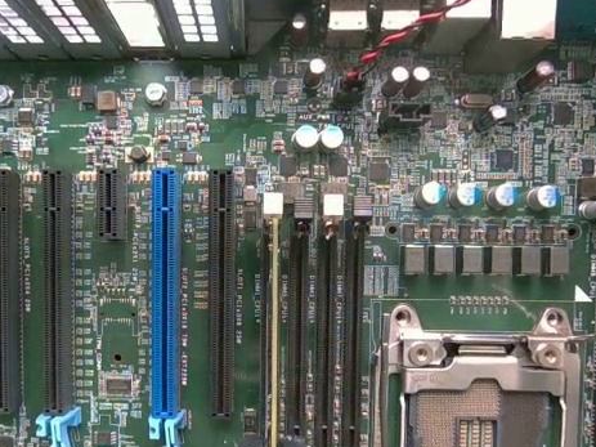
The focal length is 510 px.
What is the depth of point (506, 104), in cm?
18.5
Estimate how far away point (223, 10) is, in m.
0.15
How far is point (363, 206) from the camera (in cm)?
16.9
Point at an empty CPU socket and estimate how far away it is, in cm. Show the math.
Location: (483, 439)
Edges: (403, 416), (578, 422)
Span in the image = √((578 − 403)² + (422 − 416)²) = 175 px
Physical span ≈ 6.6 cm
Depth = focal length × physical span ÷ span in the image = 510 × 6.6 ÷ 175 = 19.2 cm
